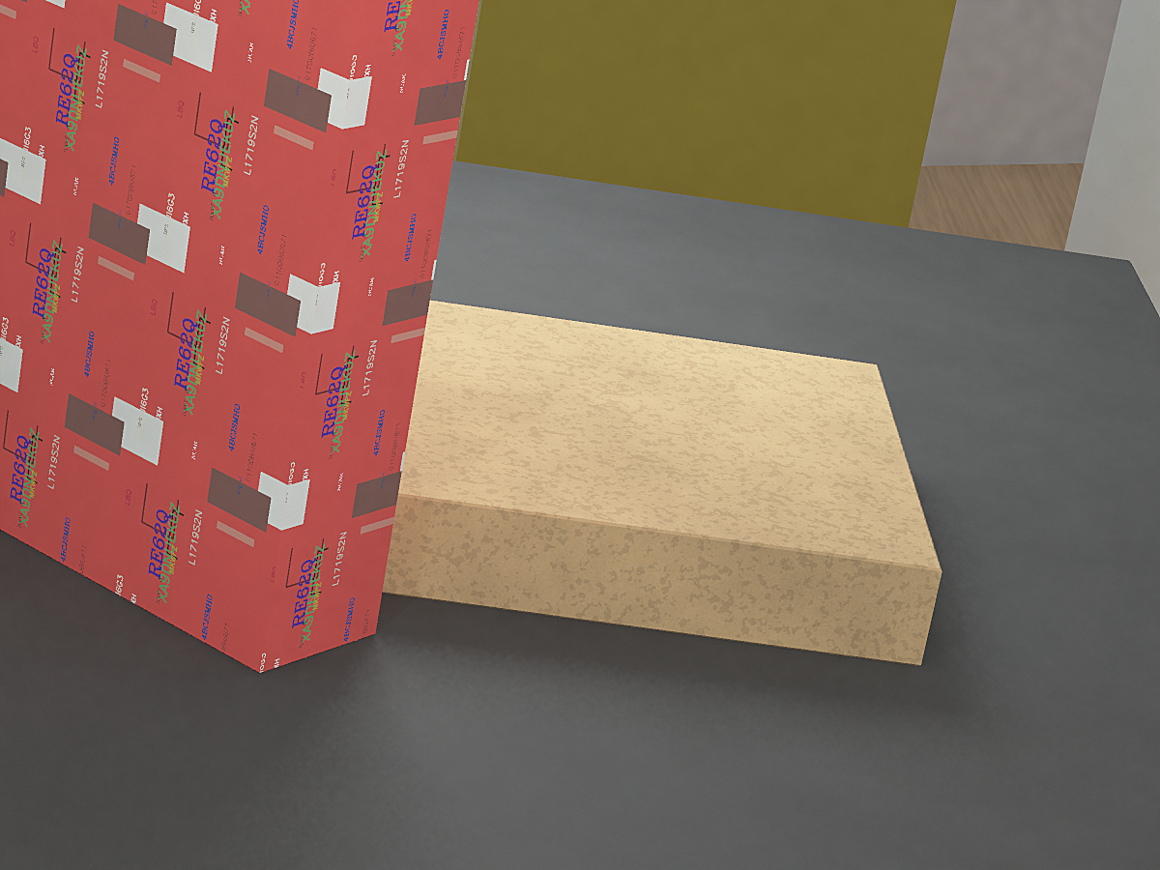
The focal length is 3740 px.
**What distance separates the box seen at [660, 487] from the spot at pixel [102, 397]? (in m) Reply in plain English.**
approx 0.20 m

**I need to know which of the spot at pixel [648, 248] and the box seen at [660, 487] is farther from the camera. Reply in plain English.**
I think the spot at pixel [648, 248].

**From the spot at pixel [443, 173], how far is the spot at pixel [493, 540]? (in m) Reply in plain English.**
It's about 0.15 m.

**How far is the spot at pixel [600, 425] from where the picture was taken? (in m) Reply in plain English.**
The spot at pixel [600, 425] sits about 1.33 m away.

**So how far is the spot at pixel [793, 338] from the spot at pixel [244, 79]? (in m) Reply in plain English.**
Somewhere around 0.47 m.

**Give the depth of the spot at pixel [443, 173] relative to the camera. (in m) Reply in plain English.**
Estimated at 1.17 m.

**Find the depth of the spot at pixel [793, 338]. (in m) Reply in plain English.**
Depth: 1.56 m.

